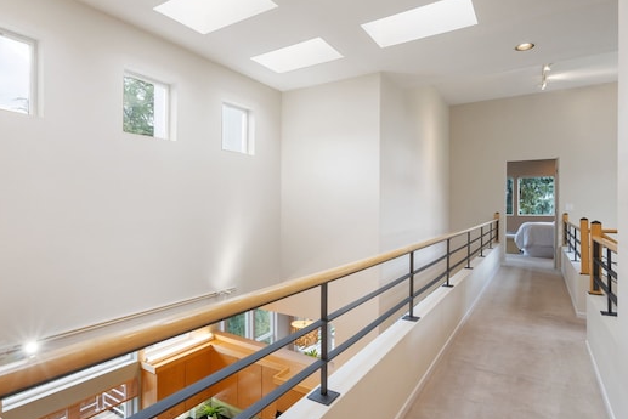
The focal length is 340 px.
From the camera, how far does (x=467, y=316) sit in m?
3.83

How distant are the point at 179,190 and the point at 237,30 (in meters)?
1.89

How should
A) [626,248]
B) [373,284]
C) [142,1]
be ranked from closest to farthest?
[626,248] < [142,1] < [373,284]

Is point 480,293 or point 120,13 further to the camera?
point 480,293

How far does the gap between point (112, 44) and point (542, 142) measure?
7634 mm

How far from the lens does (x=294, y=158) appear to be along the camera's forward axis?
215 inches

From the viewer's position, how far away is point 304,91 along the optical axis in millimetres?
5396

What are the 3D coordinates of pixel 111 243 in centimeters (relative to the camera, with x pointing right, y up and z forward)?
(-203, -34, 334)

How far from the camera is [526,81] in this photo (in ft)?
21.1

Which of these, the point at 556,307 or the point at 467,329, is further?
the point at 556,307

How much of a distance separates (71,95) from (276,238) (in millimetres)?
3330

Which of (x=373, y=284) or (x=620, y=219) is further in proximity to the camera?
(x=373, y=284)

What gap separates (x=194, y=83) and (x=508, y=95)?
635 centimetres

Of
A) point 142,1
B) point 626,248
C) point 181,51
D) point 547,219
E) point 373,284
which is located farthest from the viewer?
point 547,219

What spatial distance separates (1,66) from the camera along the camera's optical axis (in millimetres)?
2667

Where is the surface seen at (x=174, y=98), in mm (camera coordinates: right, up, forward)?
(-1646, 1300, 3941)

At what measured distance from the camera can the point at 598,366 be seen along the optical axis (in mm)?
2515

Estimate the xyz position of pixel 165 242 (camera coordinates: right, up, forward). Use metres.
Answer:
(-1.70, -0.37, 3.86)

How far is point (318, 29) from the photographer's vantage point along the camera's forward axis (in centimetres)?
355

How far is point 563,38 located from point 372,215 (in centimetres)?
285

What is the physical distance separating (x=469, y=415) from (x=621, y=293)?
1.04 meters

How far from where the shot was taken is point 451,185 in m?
8.11

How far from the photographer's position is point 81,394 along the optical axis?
340 centimetres
